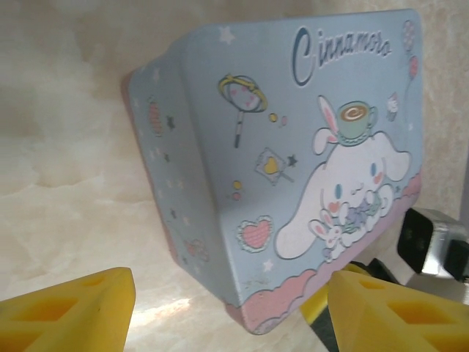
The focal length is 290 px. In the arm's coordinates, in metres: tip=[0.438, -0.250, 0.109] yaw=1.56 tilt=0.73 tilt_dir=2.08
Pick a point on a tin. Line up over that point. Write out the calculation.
Tin: pixel (293, 147)
Going straight down, the gripper lands at: (135, 224)
Error right in the picture ≈ 0.042 m
Error up in the picture ≈ 0.044 m
Picture right, in the arm's axes = (cos(yaw), sin(yaw)) = (cos(1.56), sin(1.56)) = (0.011, 1.000)
Picture up, in the arm's axes = (-sin(yaw), cos(yaw)) = (-1.000, 0.011)
Move = error right · picture right + error up · picture up = 0.042 · (0.011, 1.000) + 0.044 · (-1.000, 0.011) = (-0.044, 0.042) m
Goal = tip + move = (0.438, -0.250) + (-0.044, 0.042) = (0.394, -0.208) m
Length of the move = √((-0.044)² + 0.042²) = 0.061 m
Lined up before moving (within 0.02 m)? 0.061 ≥ 0.02, so no
